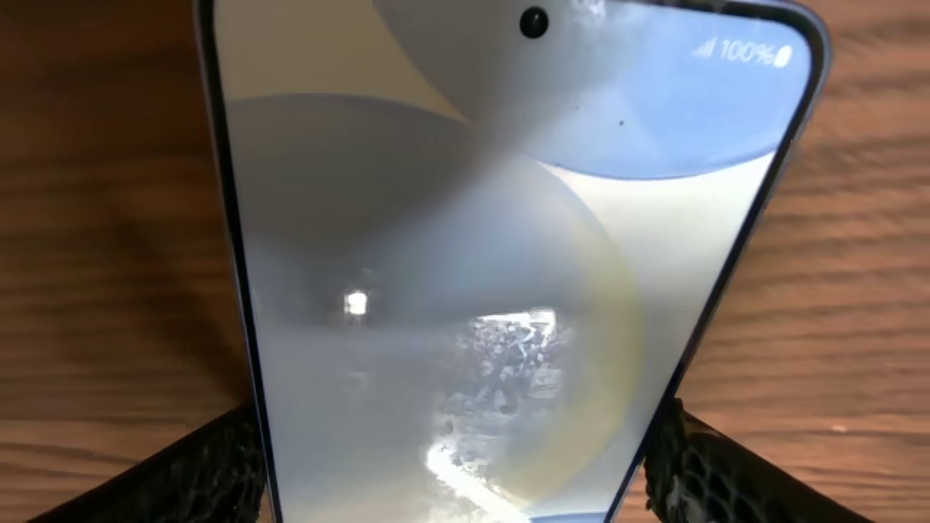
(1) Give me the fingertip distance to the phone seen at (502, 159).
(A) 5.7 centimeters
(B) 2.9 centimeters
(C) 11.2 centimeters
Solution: A
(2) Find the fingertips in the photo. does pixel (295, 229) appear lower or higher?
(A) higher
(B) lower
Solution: A
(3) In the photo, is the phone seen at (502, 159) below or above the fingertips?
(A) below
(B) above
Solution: B
